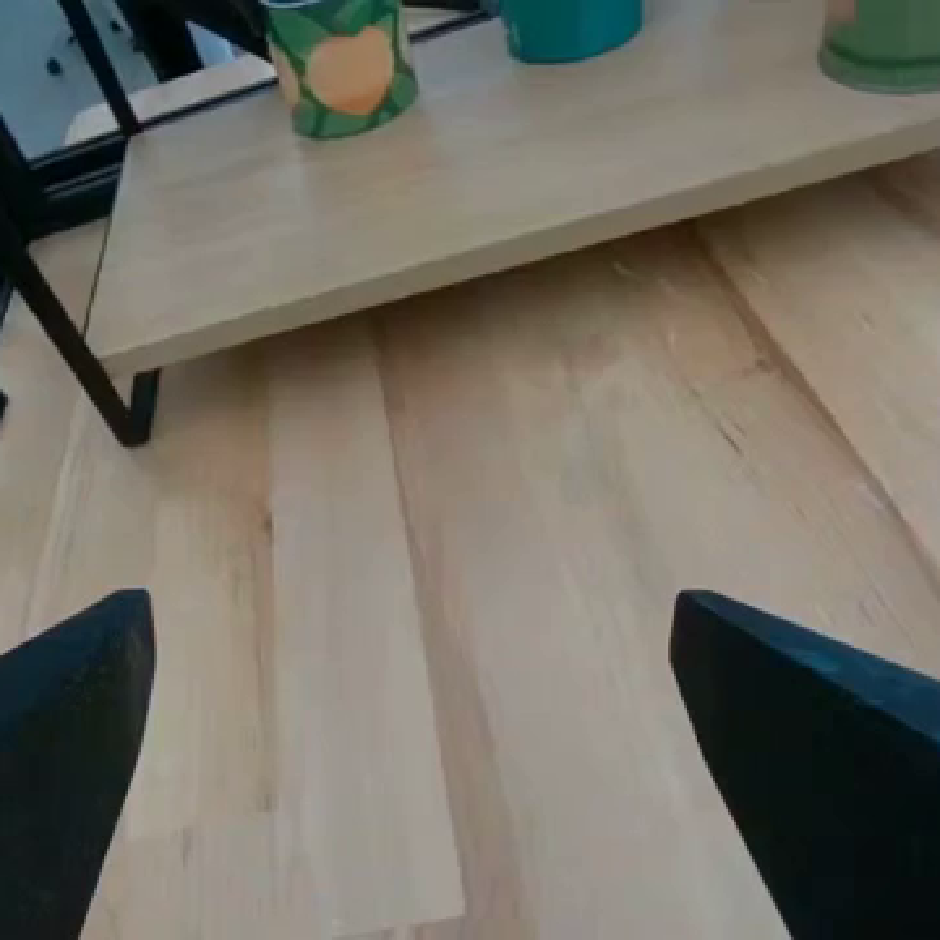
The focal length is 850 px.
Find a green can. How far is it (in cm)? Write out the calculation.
Pixel: (338, 37)
Edges: (277, 74), (408, 49)
Span in the image = √((408 − 277)² + (74 − 49)²) = 133 px
True span ≈ 6.0 cm
Depth = focal length × true span ÷ span in the image = 850 × 6.0 ÷ 133 = 38.3 cm
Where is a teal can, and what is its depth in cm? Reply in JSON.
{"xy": [557, 37], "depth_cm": 37.5}
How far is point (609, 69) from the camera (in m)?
0.37
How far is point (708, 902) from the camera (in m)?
0.19
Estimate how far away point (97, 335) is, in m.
0.33
